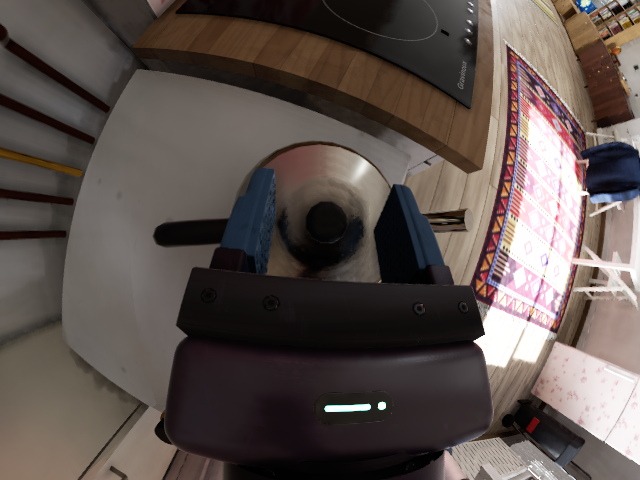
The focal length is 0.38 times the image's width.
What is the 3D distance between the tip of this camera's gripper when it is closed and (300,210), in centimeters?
2.8

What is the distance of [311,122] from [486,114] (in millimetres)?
282

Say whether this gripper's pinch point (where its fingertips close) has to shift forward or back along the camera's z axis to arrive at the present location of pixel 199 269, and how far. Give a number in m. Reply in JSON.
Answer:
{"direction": "back", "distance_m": 0.064}

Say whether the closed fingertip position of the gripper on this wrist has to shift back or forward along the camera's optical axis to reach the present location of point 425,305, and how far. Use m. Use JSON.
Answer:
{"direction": "back", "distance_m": 0.062}

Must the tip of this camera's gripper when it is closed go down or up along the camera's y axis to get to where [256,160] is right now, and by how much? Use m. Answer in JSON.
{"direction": "up", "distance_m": 0.089}

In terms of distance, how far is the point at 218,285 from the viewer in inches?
2.48

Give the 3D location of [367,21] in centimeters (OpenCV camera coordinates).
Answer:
(7.3, -33.5, 25.8)

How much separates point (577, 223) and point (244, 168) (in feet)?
9.391

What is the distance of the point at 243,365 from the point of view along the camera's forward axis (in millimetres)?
50

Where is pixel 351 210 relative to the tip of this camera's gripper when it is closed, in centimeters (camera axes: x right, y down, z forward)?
(1.5, 0.1, 2.5)

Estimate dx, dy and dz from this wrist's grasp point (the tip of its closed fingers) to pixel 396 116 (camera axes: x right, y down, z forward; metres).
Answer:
(0.093, -0.139, 0.143)

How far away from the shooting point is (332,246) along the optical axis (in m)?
0.154

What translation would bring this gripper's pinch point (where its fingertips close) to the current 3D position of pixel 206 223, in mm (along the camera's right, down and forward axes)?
(-88, 8, 32)

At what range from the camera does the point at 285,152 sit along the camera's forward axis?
16.4 centimetres

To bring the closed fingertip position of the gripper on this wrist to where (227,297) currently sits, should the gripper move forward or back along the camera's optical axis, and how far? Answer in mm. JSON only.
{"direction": "back", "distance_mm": 68}

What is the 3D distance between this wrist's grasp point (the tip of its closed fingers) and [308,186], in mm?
29

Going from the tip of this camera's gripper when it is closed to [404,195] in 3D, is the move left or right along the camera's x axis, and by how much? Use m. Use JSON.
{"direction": "right", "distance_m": 0.036}

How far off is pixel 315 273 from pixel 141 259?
1.004ft

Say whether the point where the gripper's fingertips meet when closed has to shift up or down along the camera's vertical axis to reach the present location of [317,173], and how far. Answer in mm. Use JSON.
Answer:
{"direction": "up", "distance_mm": 23}

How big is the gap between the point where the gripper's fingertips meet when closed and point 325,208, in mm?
4
